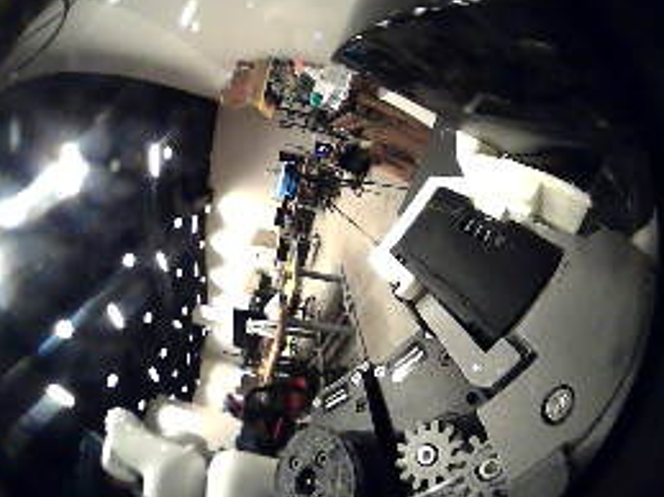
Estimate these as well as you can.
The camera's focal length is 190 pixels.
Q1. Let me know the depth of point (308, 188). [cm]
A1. about 442.1 cm

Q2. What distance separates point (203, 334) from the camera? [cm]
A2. about 558.4 cm

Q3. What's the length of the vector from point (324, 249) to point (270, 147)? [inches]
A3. about 127.2 in

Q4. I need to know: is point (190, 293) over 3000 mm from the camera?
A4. yes

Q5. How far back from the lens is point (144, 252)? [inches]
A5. about 118.2 in

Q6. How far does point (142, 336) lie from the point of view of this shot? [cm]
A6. about 297.7 cm

